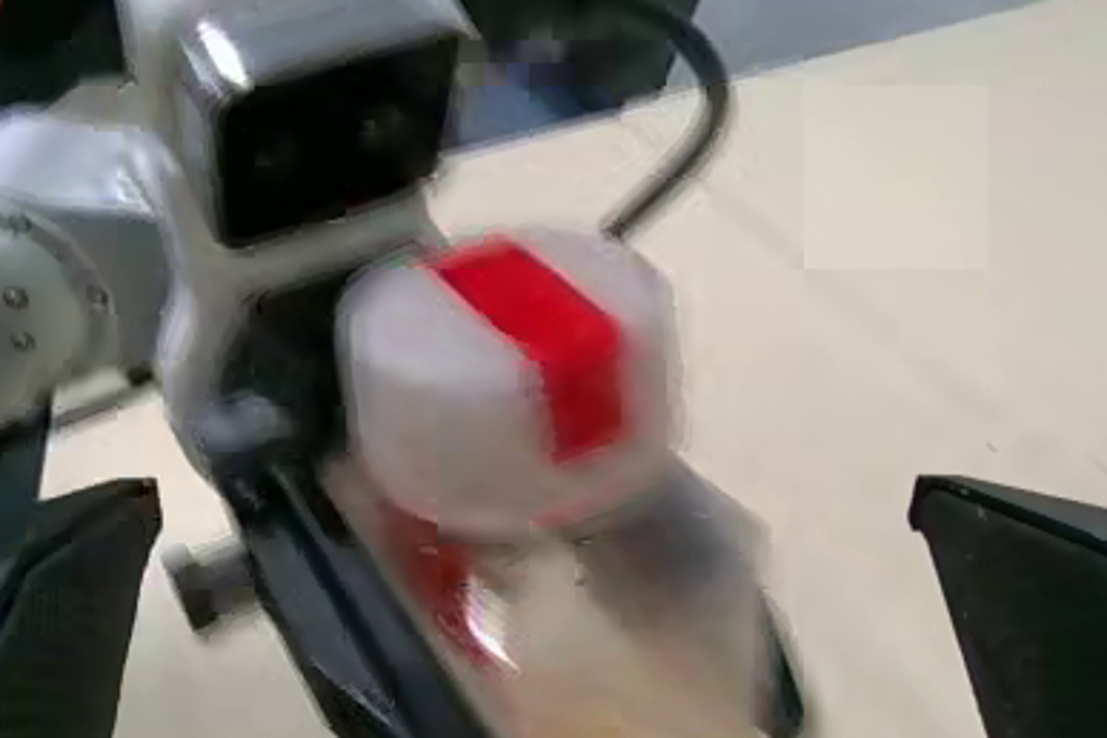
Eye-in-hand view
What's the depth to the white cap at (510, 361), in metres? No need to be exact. 0.12 metres
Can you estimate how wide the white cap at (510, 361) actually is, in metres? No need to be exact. 0.04 metres
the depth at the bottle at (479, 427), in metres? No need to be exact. 0.13 metres
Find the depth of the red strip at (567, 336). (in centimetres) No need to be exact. 13 centimetres
